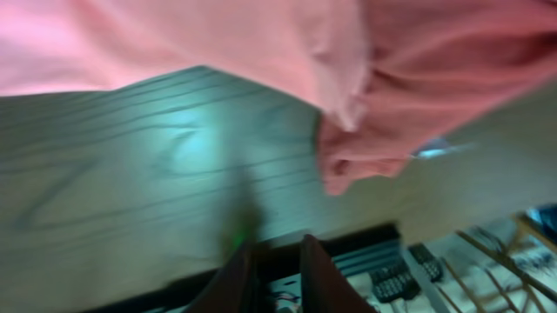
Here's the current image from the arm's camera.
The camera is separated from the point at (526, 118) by 289 mm.
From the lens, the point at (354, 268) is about 360 mm away.
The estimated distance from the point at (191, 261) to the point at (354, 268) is 202 mm.
